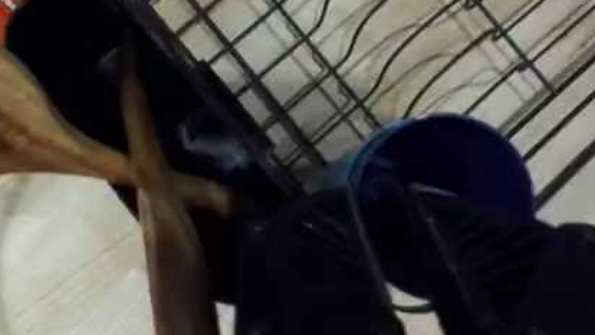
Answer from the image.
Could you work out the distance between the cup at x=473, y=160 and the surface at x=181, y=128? 162 millimeters
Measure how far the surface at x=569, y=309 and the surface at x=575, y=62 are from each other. 307 millimeters
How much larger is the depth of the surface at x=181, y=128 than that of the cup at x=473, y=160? 63 millimeters
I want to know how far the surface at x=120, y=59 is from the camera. 242 millimeters
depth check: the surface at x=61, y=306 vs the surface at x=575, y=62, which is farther The surface at x=575, y=62
